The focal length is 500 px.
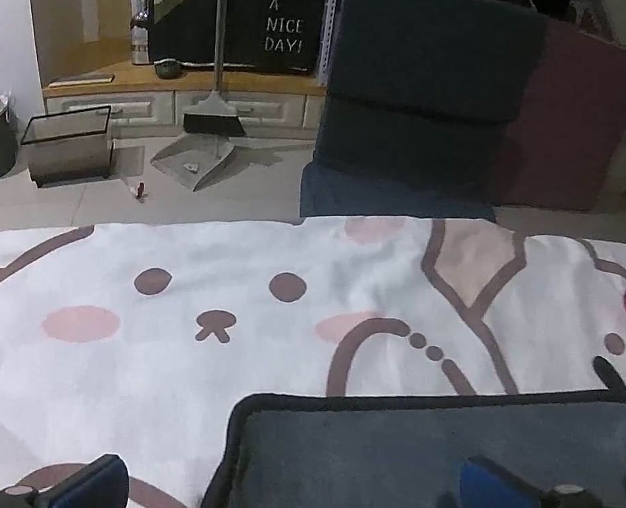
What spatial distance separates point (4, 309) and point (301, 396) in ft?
0.655

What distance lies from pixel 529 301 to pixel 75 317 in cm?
31.3

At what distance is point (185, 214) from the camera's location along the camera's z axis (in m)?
1.543

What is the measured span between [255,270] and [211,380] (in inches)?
3.53

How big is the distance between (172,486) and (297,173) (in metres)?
1.598

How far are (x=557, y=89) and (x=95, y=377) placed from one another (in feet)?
5.782

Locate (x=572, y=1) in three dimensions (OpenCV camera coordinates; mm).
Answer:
(950, -983, 1528)

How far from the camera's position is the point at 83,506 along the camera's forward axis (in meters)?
0.100

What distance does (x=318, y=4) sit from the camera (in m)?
1.614

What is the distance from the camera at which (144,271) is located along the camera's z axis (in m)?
0.318

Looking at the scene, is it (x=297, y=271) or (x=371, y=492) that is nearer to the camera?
(x=371, y=492)

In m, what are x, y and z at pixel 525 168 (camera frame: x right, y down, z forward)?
(0.792, -0.344, 1.763)

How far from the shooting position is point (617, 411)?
0.911 feet

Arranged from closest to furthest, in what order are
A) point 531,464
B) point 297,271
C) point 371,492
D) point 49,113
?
point 371,492 → point 531,464 → point 297,271 → point 49,113

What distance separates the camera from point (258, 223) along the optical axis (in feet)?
1.203

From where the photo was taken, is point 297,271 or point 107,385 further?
point 297,271

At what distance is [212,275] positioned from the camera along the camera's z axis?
1.061 ft

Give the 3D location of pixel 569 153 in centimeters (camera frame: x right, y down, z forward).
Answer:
(99.4, -43.0, 177.0)

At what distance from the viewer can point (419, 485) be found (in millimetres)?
227

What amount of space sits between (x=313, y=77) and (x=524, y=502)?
1.856 m

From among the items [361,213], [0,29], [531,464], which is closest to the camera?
[531,464]

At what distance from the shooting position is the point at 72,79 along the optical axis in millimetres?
1691

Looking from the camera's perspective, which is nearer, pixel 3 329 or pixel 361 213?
pixel 3 329
